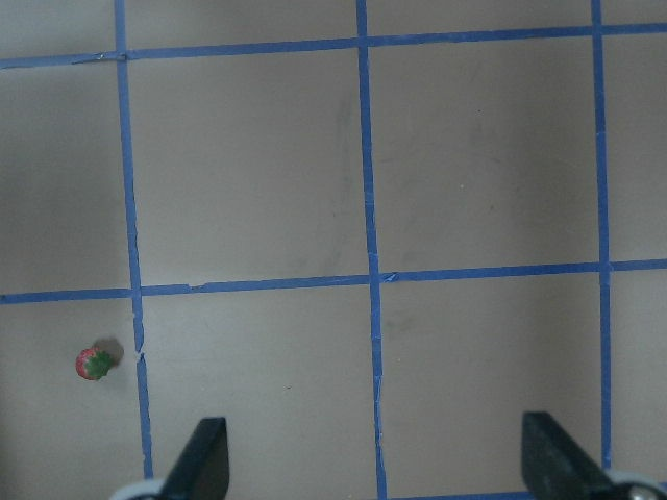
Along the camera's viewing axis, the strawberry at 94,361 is 470 millimetres out.
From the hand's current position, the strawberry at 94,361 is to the left.
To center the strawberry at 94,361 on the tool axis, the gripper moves 249 millimetres left and 82 millimetres down.
